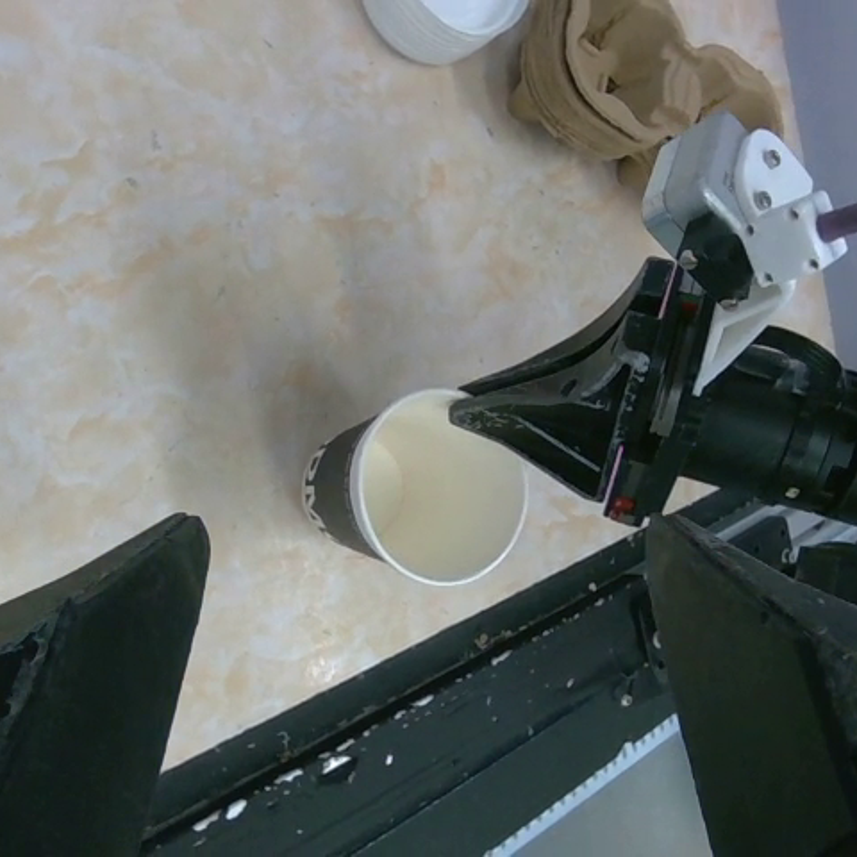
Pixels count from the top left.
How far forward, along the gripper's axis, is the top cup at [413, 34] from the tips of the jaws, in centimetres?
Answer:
38.3
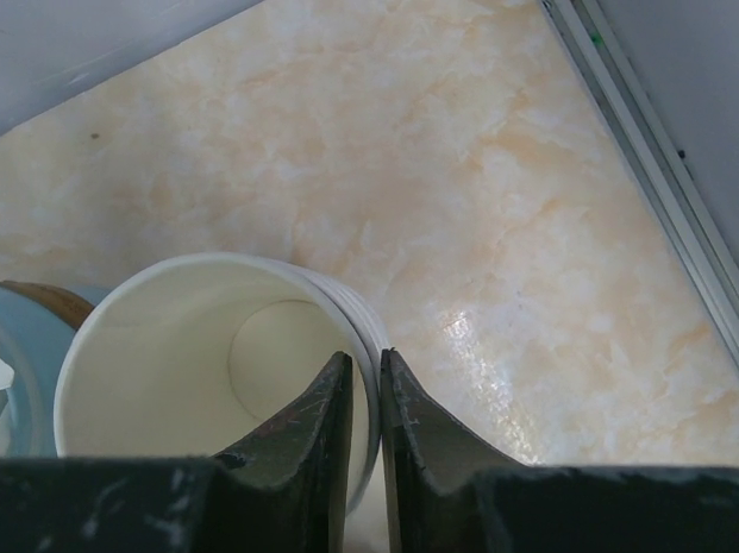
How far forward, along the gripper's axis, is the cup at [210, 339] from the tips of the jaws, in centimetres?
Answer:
3.1
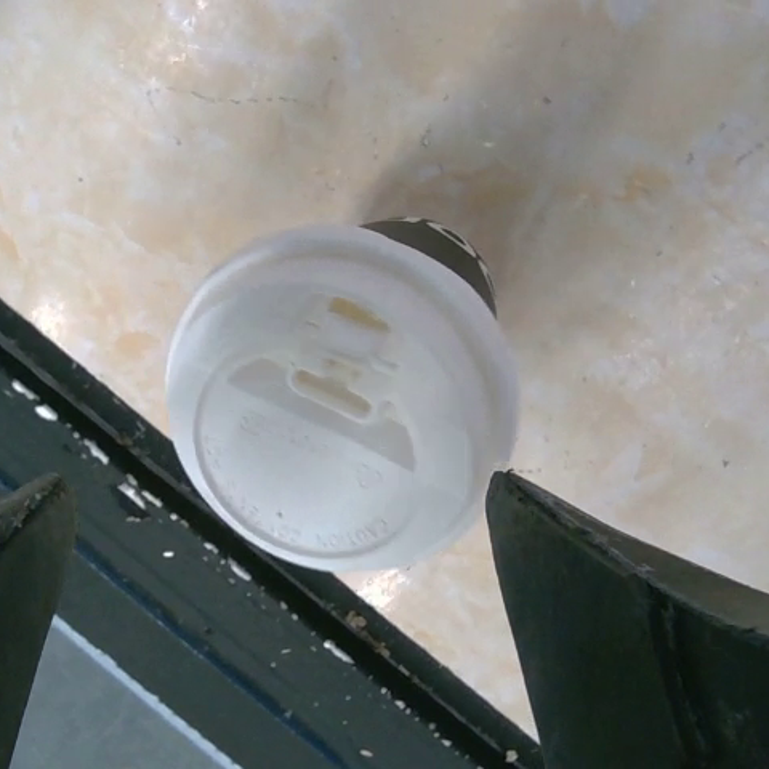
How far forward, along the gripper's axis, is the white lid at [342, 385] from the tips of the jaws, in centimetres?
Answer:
2.0
